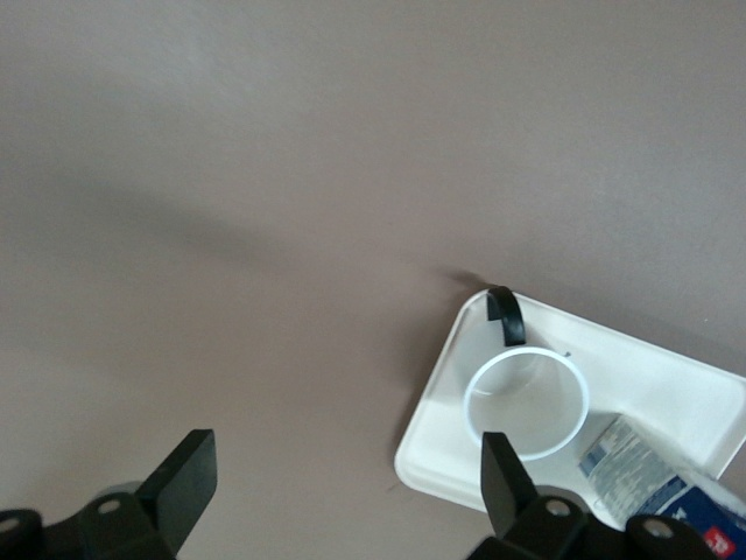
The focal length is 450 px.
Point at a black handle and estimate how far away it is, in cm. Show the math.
Position in the image: (504, 308)
Opposite edges: (495, 287), (514, 345)
Size in pixels = sqrt((514 - 495)^2 + (345 - 287)^2) = 61 px
Real size ≈ 4.8 cm
Distance = focal length * real size / size in pixels = 450 * 4.8 / 61 = 35.4 cm
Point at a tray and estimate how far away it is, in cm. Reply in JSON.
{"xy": [690, 401], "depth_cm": 42.4}
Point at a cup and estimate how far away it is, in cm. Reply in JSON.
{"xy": [527, 393], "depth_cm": 40.8}
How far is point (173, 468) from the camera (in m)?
0.12
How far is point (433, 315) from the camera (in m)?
0.41
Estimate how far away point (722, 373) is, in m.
0.42
